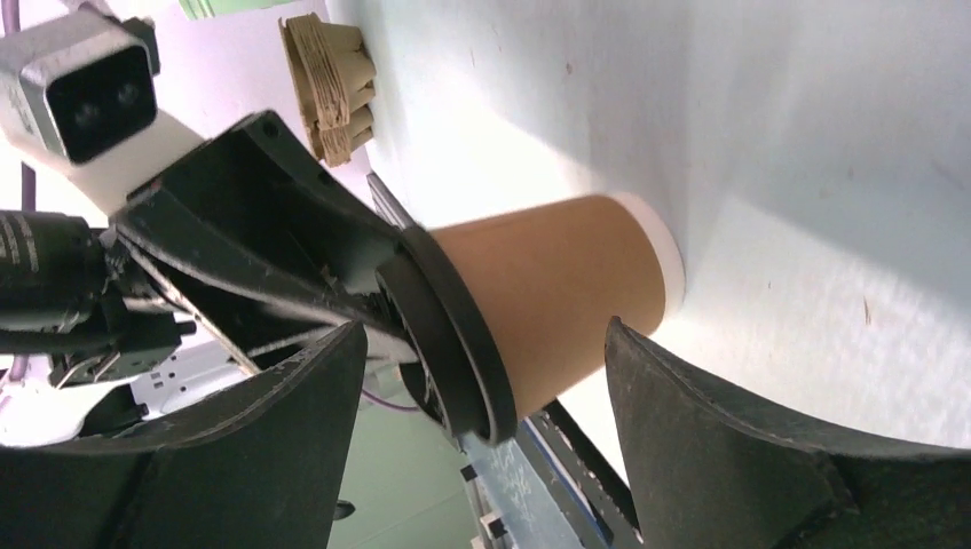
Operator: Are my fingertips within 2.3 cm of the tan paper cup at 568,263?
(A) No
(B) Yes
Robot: (A) No
